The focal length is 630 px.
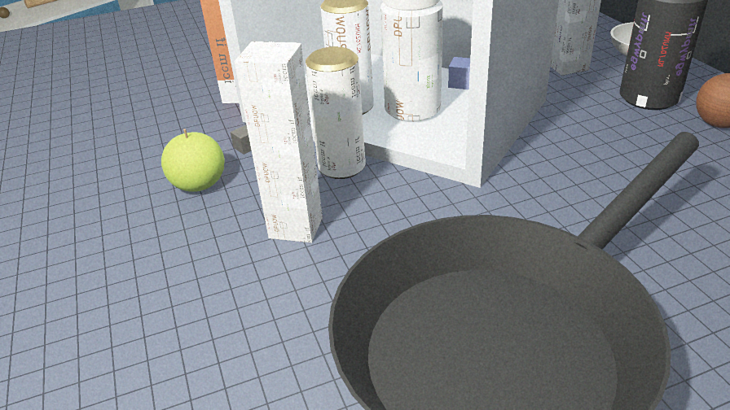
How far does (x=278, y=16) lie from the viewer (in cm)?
77.9

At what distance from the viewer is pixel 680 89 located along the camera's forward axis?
0.754 meters

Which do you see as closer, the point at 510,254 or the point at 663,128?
the point at 510,254

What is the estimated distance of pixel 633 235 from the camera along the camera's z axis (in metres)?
0.588

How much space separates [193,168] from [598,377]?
426mm

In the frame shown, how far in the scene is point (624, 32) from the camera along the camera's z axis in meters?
0.911

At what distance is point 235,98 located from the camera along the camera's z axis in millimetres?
839

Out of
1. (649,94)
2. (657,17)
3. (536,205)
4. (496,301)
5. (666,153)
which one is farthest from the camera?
(649,94)

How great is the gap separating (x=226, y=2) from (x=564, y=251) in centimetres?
45.3

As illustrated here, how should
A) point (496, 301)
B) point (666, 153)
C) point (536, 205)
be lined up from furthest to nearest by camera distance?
1. point (536, 205)
2. point (666, 153)
3. point (496, 301)

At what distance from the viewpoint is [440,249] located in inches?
21.76

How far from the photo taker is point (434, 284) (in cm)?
54.6

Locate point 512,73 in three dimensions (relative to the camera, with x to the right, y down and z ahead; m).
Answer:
(0.152, -0.136, 0.649)

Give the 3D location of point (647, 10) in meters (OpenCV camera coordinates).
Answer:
(0.318, -0.219, 0.709)

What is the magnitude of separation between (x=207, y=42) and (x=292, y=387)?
27.75 inches

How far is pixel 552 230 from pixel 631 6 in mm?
841

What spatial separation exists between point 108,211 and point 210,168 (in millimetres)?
119

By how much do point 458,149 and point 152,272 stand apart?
34.1cm

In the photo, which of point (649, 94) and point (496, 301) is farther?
point (649, 94)

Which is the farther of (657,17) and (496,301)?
(657,17)

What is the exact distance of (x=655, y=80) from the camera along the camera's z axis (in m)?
0.741

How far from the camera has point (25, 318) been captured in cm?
54.7

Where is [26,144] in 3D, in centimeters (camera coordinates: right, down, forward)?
(-42.4, -7.6, 78.8)
